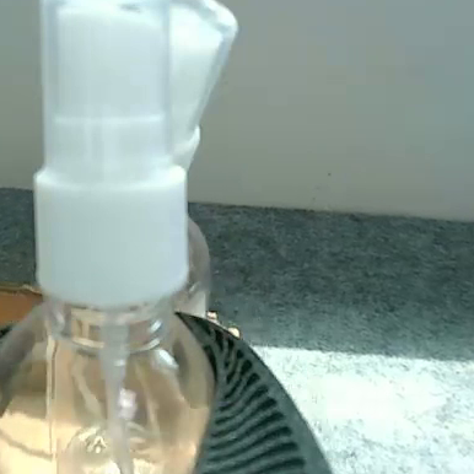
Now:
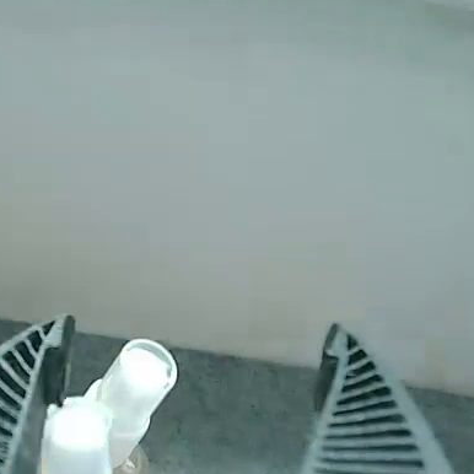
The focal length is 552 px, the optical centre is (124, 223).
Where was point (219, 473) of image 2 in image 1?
[304, 320]
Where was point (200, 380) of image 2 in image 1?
[270, 232]
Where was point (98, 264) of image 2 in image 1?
hidden
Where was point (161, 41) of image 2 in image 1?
out of view
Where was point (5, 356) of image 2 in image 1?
on the gripper
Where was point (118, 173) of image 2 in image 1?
out of view
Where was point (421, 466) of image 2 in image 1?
on the gripper
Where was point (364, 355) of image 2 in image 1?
on the gripper
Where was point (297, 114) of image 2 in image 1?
out of view
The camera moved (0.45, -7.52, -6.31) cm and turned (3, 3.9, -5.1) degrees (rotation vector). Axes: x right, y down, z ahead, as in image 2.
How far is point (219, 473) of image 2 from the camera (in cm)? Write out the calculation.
Match in image 1: (304, 320)
Lens distortion: small
With the camera's turn undone = (304, 320) rotated by (-3, -3.9, 5.1) degrees = (255, 362)
Shift in y = 362 - 473 = -111 px
Pixels from centre = 362 - 223 = 139 px
Depth = (focal length × move down - pixels from centre × move ahead) / shift = (552 × (-7.52) - 139 × (-6.31)) / (-111) = (-4151.04 - (-877.09)) / (-111) = -3273.95 / (-111) = 29.5 cm
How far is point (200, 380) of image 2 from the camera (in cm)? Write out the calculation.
Match in image 1: (270, 232)
Lens distortion: small
With the camera's turn undone = (270, 232) rotated by (-3, -3.9, 5.1) degrees = (228, 272)
Shift in y = 272 - 380 = -108 px
Pixels from centre = 272 - 223 = 49 px
Depth = (focal length × move down - pixels from centre × move ahead) / shift = (552 × (-7.52) - 49 × (-6.31)) / (-108) = (-4151.04 - (-309.19)) / (-108) = -3841.85 / (-108) = 35.6 cm
